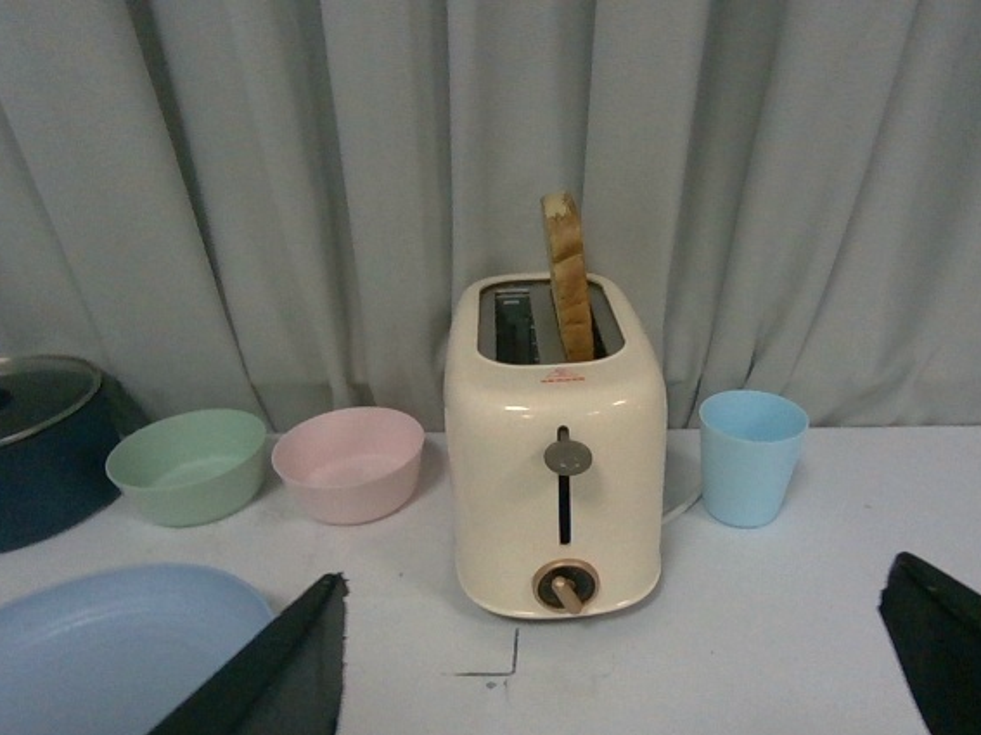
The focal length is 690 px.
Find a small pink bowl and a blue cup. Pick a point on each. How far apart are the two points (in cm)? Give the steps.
Small pink bowl: at (350, 462), depth: about 57.4 cm
Blue cup: at (750, 479), depth: about 46.8 cm
Difference across the image: about 29.9 cm
Depth difference = 57.4 - 46.8 = 10.6 cm
Total distance = sqrt(difference across the image^2 + depth difference^2) = sqrt(29.9^2 + 10.6^2) = 31.7 cm
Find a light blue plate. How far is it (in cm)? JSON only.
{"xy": [85, 661], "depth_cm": 39.8}
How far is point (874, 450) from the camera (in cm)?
58.2
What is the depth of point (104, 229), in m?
0.490
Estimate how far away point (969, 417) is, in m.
0.601
